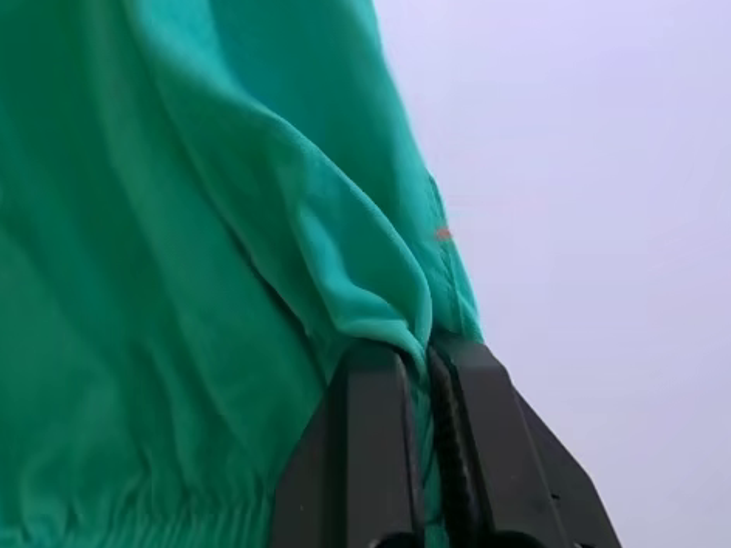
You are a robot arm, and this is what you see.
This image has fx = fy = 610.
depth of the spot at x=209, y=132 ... 10.2 centimetres.
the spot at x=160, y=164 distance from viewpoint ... 10.7 centimetres.
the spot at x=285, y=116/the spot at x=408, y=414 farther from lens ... The spot at x=285, y=116.
